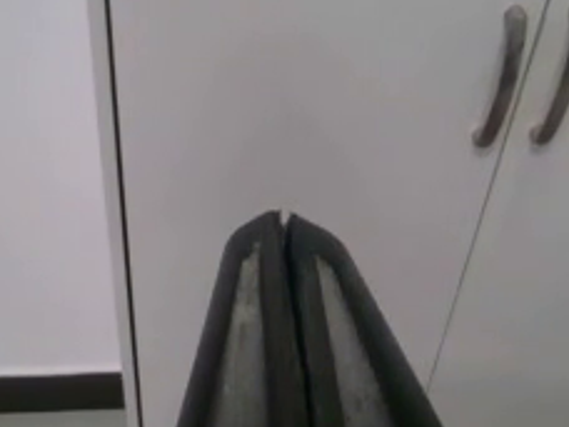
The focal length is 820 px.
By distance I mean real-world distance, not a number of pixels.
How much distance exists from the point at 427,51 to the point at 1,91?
1.353ft

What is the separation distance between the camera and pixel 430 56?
445 millimetres

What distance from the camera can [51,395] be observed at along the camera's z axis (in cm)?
96.0

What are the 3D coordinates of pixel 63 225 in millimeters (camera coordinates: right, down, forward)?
(-222, 12, 806)

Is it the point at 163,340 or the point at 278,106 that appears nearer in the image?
the point at 278,106

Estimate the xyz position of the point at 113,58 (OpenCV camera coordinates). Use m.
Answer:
(-0.085, -0.076, 0.406)

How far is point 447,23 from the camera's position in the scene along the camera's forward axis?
435 millimetres

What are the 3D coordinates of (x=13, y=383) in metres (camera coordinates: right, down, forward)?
(-0.322, 0.201, 0.936)

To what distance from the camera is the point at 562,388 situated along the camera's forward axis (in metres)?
0.664

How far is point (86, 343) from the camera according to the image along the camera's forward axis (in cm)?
92.4

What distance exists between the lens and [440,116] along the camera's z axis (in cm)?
47.3

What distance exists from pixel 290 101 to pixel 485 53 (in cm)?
10.6

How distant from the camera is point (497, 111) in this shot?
468 millimetres

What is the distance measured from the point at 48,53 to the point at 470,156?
376 millimetres

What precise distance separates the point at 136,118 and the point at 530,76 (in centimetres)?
21.6

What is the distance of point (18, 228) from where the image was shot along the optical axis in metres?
0.800

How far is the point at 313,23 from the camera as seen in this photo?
419 millimetres

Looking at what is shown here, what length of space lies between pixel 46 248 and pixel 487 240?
46.8 centimetres

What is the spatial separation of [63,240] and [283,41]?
47.0 centimetres
